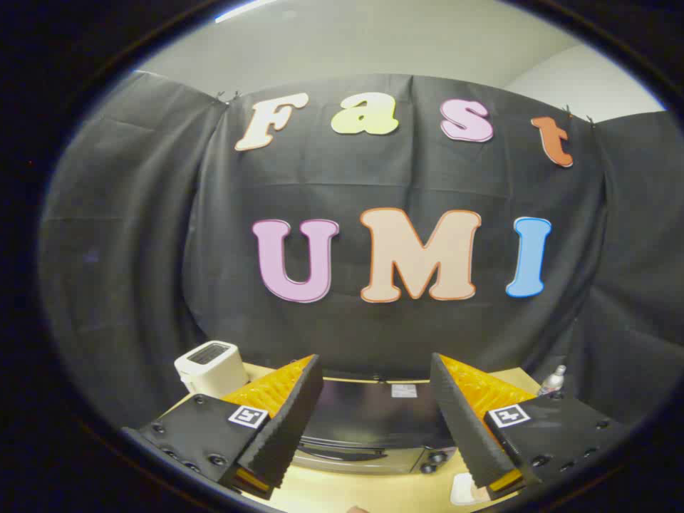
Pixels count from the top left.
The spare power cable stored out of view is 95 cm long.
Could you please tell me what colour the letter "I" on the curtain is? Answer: Light blue
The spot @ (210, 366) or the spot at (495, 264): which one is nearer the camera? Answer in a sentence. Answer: The spot @ (210, 366) is closer to the camera.
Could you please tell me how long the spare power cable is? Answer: 95 cm
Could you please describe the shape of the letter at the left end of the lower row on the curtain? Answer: It is shaped like a capital U, with two upright arms joined by a curve at the bottom.
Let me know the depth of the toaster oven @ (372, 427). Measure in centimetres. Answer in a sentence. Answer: That's 28.8 centimeters.
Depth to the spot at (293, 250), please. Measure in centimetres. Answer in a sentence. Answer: It's roughly 72.5 centimeters from the lens.
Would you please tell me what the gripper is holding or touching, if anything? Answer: The gripper is open and does not appear to be holding anything.
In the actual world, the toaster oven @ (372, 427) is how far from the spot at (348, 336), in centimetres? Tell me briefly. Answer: Roughly 42.0 centimeters.
